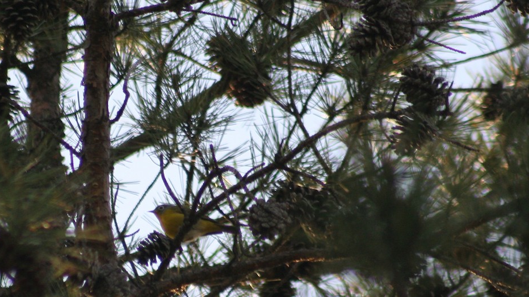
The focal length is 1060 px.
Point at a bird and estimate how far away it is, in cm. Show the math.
Position in the image: (196, 229)
Endpoints: (150, 211), (235, 233)
Span in the image = √((235 − 150)² + (233 − 211)²) = 88 px
True span ≈ 12.2 cm
Depth = focal length × true span ÷ span in the image = 1060 × 12.2 ÷ 88 = 147.0 cm
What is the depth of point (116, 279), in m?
0.905
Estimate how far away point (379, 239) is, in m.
0.652
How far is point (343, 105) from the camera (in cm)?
98.2
